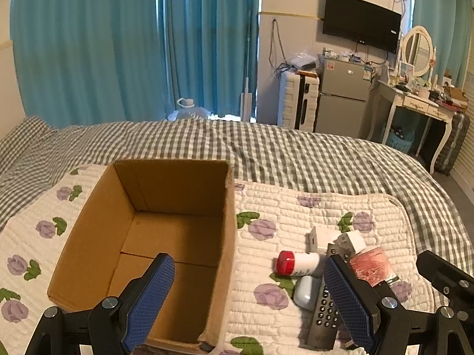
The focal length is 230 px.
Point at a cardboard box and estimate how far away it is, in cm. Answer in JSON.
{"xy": [145, 208], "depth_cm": 35.5}
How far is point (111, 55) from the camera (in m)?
1.097
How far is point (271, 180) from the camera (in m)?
0.424
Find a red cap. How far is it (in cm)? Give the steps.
Position in the image: (286, 261)
Edge pixels: (284, 275), (286, 250)
Size in pixels = √((286 - 284)² + (275 - 250)²) = 25 px
Actual size ≈ 3.5 cm
Depth = focal length × actual size / size in pixels = 230 × 3.5 / 25 = 32.2 cm
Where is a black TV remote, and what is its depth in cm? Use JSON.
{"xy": [325, 321], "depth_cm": 23.9}
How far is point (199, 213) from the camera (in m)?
0.350
